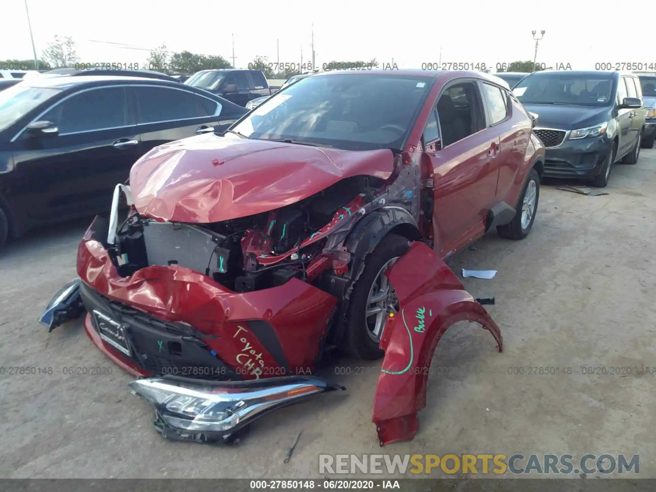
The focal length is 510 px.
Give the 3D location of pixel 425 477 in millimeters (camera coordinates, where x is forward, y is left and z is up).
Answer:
(2385, -462, -1093)

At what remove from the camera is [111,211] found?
3.50 meters

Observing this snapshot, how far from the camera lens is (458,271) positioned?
15.6 ft

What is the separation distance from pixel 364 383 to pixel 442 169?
1.63m

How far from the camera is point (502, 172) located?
464cm

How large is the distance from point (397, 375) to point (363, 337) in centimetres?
45

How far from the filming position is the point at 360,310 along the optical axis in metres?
2.89

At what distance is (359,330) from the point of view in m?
2.94

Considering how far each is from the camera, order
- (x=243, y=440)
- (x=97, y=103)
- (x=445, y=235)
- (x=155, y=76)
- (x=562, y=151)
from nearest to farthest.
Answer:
(x=243, y=440) → (x=445, y=235) → (x=97, y=103) → (x=562, y=151) → (x=155, y=76)

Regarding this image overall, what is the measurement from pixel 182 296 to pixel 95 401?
95cm

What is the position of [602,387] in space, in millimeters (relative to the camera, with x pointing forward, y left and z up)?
(3062, -1662, -858)

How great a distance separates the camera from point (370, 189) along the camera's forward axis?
3150mm

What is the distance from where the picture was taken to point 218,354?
2.51 metres

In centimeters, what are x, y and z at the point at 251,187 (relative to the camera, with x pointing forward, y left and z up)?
(274, 41, 32)

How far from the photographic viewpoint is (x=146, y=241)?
3.17 metres

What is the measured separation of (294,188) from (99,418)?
164 centimetres

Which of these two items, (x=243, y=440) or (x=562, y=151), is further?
(x=562, y=151)

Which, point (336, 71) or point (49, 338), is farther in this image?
point (336, 71)

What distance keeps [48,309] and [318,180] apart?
217cm

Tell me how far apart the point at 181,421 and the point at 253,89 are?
13.6 m

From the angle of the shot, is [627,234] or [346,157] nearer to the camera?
[346,157]

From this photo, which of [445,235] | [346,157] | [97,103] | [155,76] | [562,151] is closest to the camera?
[346,157]

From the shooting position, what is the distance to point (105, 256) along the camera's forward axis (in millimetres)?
2961
